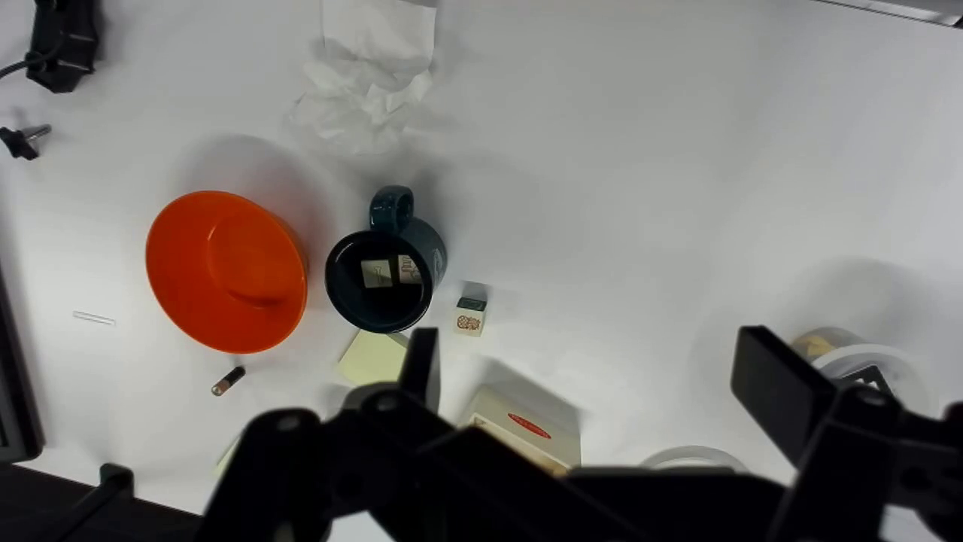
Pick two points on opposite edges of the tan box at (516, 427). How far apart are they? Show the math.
Real span ≈ 13.1 cm
Endpoints: (470, 403), (580, 462)
Span in the image = √((580 - 470)² + (462 - 403)²) = 125 px
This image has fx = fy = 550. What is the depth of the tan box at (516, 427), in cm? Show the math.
Distance = focal length × real span / span in the image = 550 × 13.1 / 125 = 57.6 cm
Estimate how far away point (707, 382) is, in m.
0.603
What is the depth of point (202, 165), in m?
0.604
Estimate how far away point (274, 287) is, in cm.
62.9
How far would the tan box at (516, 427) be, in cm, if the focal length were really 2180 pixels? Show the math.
Distance = focal length × real span / span in the image = 2180 × 13.1 / 125 = 228.5 cm
